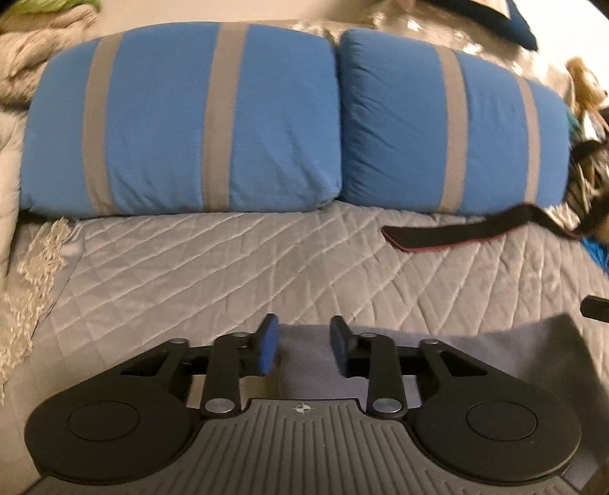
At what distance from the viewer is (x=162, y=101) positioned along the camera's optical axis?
1.044ft

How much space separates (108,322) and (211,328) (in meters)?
0.12

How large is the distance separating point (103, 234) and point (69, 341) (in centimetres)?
20.8

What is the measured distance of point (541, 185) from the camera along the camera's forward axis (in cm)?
42.7

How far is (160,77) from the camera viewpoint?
302 mm

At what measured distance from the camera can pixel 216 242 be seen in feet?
1.25

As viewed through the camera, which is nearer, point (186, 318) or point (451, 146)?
point (186, 318)

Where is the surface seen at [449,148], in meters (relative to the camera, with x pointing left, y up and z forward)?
(-0.243, 0.177, 0.403)

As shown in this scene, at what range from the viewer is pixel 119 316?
0.857ft

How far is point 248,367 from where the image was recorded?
3.38 inches

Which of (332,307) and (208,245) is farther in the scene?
(208,245)

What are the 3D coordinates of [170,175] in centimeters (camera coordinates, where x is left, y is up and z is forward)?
(19.4, 11.7, 37.2)

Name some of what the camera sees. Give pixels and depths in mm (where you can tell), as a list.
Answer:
- grey garment (495,350)
- quilted bedspread (190,274): 326 mm

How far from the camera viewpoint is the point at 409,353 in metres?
0.09

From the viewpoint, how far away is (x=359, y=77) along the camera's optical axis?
0.37 metres

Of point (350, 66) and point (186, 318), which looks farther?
point (350, 66)

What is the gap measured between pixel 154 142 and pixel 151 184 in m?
0.07

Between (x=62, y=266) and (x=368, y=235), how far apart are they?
45.3 centimetres
